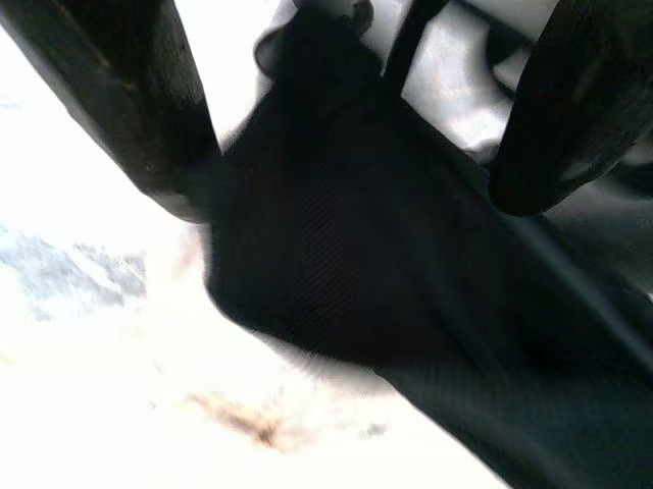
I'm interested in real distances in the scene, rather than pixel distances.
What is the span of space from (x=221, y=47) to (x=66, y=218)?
14.03 inches

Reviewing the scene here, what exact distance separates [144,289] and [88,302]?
0.09 metres

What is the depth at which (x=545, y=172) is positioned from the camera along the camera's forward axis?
0.262ft

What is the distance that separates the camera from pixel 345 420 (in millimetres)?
796

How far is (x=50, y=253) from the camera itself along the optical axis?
0.64m

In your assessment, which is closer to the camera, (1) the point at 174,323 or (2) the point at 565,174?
(2) the point at 565,174

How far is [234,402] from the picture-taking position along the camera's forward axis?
749 millimetres

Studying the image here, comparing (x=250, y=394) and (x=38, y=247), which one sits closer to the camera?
(x=38, y=247)

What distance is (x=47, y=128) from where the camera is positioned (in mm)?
603

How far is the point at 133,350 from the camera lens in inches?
27.38

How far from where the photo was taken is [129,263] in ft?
2.17

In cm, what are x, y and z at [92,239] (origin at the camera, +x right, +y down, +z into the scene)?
(-37.5, -1.7, 64.3)

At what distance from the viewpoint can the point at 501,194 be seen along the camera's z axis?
93 millimetres

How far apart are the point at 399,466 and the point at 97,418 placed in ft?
1.94

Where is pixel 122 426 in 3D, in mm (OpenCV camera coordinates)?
(-368, 316, 724)

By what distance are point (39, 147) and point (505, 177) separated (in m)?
0.71

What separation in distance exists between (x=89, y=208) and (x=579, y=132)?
0.70 m

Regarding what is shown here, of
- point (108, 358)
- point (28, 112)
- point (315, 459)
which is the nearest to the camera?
point (28, 112)

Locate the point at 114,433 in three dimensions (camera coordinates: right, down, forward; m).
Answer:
(-0.383, 0.329, 0.724)

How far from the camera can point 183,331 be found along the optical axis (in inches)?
27.62

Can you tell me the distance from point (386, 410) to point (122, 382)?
490 millimetres

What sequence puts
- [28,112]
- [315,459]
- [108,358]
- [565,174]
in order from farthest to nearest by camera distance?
[315,459] → [108,358] → [28,112] → [565,174]

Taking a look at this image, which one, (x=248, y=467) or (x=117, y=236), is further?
(x=248, y=467)
